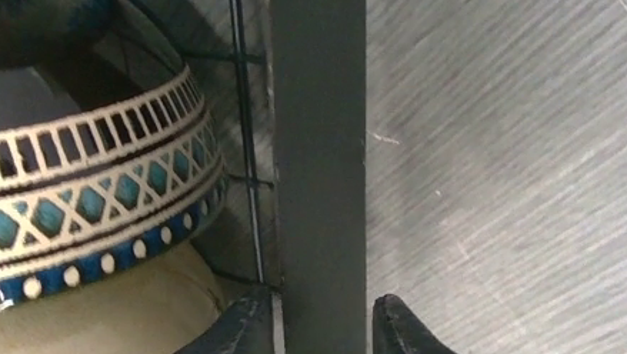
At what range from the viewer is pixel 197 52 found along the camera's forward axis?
0.659ft

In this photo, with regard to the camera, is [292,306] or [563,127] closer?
[292,306]

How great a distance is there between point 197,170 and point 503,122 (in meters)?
0.084

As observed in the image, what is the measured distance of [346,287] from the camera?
0.543 feet

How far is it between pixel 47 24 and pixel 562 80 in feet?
0.402

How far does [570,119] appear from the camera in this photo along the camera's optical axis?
0.162 m

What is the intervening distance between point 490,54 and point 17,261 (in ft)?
0.405

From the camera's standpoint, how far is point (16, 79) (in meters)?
0.121

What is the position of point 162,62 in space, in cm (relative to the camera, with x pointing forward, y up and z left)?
(14.5, 2.6, 3.4)

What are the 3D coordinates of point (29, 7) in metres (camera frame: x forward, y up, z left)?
(0.132, 0.035, 0.058)

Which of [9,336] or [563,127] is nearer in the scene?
[9,336]

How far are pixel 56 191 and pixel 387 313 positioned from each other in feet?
0.221

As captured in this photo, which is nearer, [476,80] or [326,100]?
[326,100]

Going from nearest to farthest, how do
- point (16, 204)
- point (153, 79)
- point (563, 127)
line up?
1. point (16, 204)
2. point (153, 79)
3. point (563, 127)

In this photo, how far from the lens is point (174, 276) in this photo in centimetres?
16.0

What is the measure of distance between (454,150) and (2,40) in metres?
0.116

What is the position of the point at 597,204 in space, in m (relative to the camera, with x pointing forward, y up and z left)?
(0.167, -0.008, -0.078)

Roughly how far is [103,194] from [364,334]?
0.299 feet

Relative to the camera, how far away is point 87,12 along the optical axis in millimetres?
140

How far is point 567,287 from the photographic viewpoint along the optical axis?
0.179 metres

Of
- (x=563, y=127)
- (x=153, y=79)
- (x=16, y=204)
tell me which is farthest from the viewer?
(x=563, y=127)

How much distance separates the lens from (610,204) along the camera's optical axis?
6.52 inches

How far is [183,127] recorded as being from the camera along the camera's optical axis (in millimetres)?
141
